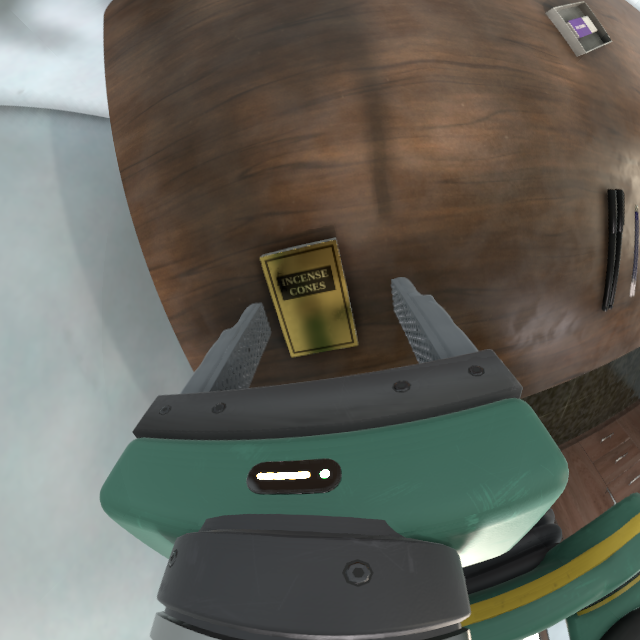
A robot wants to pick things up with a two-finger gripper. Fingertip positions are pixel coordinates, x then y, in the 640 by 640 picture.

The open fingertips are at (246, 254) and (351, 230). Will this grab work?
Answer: No

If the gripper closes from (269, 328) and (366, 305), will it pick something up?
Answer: Yes

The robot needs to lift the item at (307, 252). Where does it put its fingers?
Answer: [[265, 309], [360, 290]]

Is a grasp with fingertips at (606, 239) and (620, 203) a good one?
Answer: No

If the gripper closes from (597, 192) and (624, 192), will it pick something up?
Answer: No

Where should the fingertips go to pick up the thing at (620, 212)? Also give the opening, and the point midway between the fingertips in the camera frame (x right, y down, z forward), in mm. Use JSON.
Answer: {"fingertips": [[598, 241], [624, 236]], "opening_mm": 64, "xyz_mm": [341, -95, 184]}

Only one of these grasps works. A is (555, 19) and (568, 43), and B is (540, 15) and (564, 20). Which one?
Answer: B

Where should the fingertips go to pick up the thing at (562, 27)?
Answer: [[541, 20], [573, 30]]

